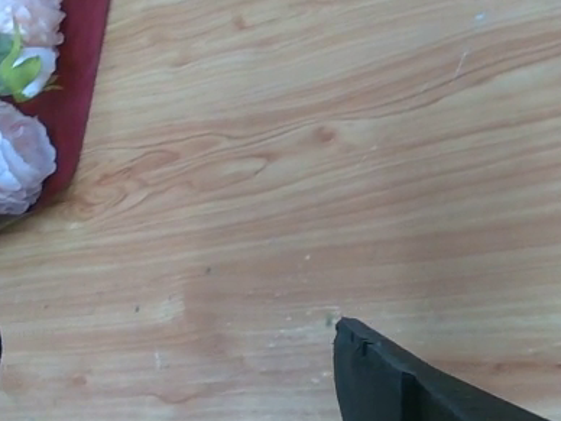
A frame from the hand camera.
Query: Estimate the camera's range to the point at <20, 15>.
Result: Maybe 343 millimetres.
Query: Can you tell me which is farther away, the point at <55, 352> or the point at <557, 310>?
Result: It would be the point at <55, 352>.
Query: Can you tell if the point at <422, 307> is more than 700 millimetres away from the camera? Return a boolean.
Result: False
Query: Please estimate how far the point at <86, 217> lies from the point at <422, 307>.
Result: It comes to 190 millimetres.
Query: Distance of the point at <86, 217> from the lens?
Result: The camera is 347 millimetres from the point at <86, 217>.
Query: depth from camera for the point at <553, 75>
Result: The depth is 276 millimetres.
